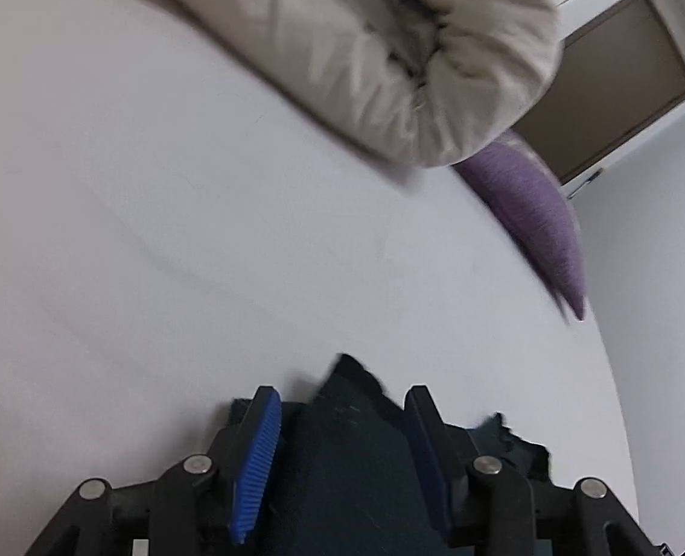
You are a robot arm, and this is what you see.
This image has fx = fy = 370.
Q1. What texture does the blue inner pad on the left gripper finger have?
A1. fine parallel ridges

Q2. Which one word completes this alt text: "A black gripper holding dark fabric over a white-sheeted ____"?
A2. bed

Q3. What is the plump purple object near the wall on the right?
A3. a pillow or cushion

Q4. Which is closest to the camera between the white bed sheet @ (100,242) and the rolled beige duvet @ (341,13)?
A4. The white bed sheet.

